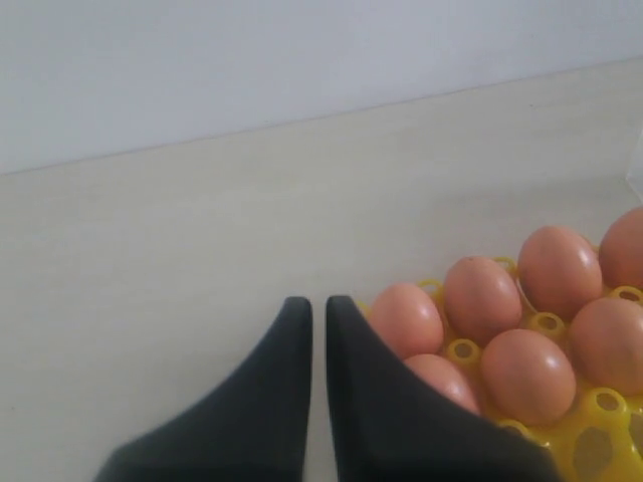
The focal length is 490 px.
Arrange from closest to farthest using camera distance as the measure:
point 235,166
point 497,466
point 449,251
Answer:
1. point 497,466
2. point 449,251
3. point 235,166

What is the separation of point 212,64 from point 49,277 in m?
0.235

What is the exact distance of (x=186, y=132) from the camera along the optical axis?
0.507m

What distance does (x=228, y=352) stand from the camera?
0.928 feet

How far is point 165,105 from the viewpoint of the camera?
48.6 centimetres

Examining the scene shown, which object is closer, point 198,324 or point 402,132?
point 198,324

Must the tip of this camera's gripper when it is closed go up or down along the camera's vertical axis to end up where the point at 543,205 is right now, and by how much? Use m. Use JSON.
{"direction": "up", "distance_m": 0.041}

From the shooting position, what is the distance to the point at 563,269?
198 millimetres

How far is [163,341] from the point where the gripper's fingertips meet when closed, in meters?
0.204

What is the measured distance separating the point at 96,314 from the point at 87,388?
0.189 ft

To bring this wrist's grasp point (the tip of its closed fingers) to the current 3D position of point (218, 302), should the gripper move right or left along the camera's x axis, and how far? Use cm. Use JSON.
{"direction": "left", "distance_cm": 6.6}

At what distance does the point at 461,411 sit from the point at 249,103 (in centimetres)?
46.0

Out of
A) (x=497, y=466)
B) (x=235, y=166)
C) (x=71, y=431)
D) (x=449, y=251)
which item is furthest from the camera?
(x=235, y=166)

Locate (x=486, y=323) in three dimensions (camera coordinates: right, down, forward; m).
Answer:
(0.067, 0.042, 0.198)

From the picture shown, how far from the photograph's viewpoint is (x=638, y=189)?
338 millimetres

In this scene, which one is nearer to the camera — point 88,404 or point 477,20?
point 88,404

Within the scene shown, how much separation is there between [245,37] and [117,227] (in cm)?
20.5

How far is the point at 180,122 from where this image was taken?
49.9cm

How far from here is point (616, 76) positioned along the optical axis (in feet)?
1.554

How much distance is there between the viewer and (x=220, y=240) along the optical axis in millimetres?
366

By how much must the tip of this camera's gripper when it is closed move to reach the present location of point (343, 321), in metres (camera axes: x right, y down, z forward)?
(0.003, -0.011, -0.019)

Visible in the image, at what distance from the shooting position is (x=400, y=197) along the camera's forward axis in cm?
37.4

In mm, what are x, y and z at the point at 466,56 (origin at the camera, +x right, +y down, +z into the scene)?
(146, -161, 495)

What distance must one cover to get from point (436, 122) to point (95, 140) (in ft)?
1.099

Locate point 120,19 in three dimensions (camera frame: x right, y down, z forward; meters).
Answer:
(-0.174, -0.173, 0.434)

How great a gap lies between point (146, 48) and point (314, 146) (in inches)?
6.91
